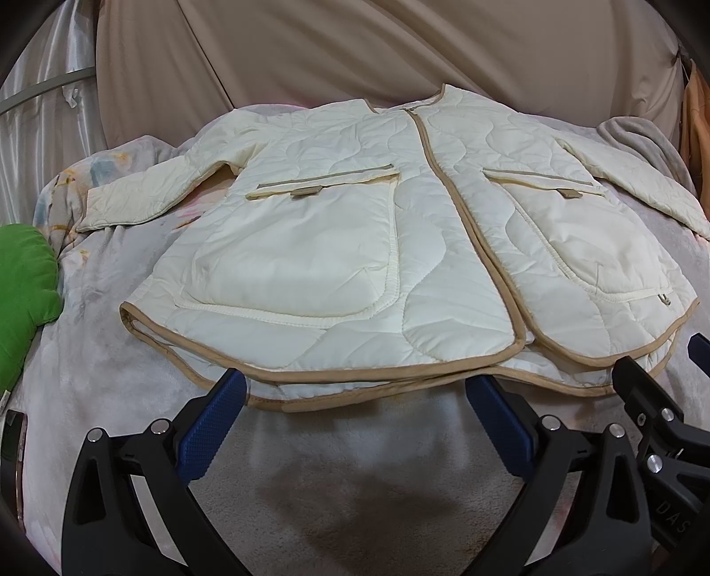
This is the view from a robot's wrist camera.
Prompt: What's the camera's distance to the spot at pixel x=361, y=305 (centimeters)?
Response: About 13.2 cm.

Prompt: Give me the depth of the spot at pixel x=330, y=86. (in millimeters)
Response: About 477 mm.

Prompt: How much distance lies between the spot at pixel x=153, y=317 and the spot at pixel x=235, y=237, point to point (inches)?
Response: About 3.4 in.

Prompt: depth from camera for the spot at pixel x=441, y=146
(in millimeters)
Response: About 281 mm.

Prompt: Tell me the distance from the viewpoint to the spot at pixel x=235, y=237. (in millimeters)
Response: About 195 mm.

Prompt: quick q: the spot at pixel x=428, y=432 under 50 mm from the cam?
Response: No.

